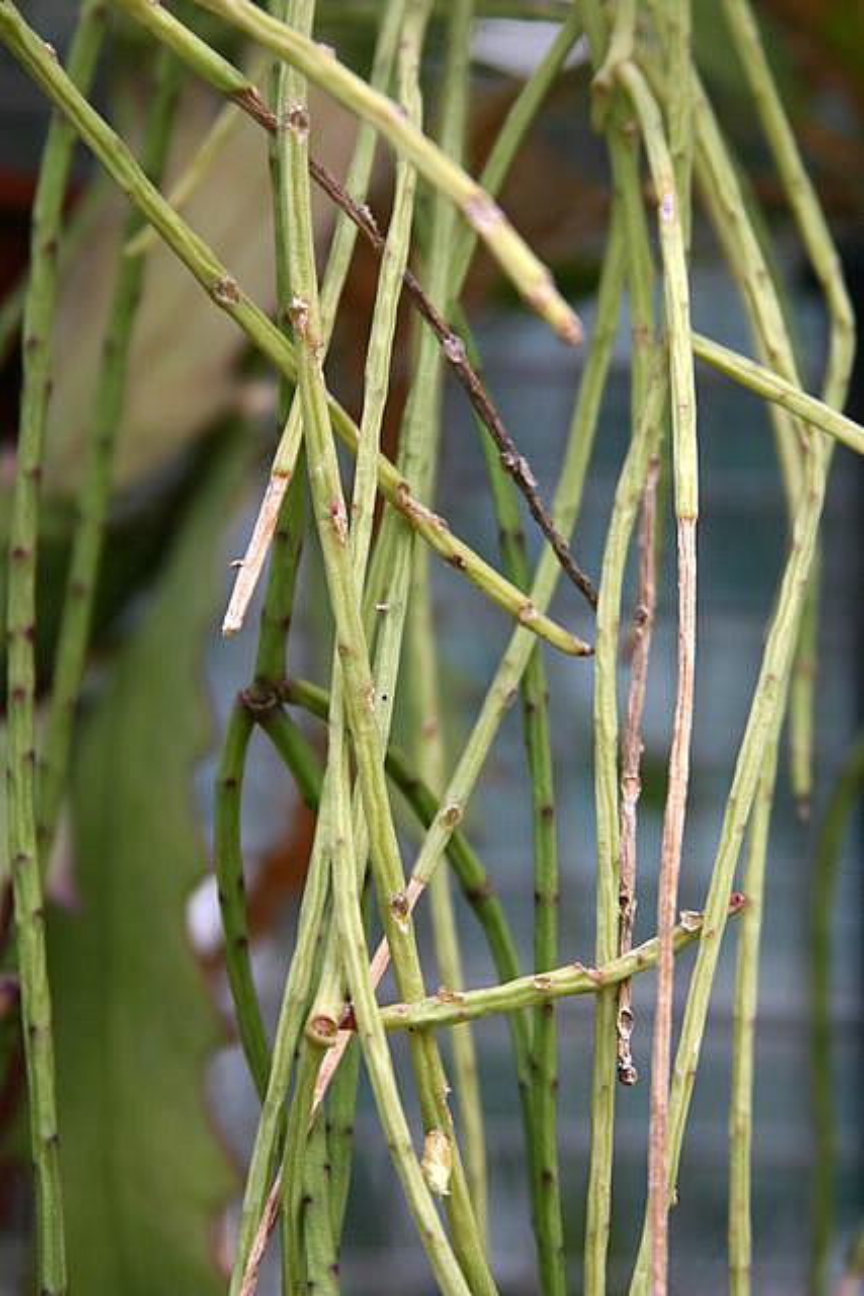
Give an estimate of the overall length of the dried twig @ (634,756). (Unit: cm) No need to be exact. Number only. 17
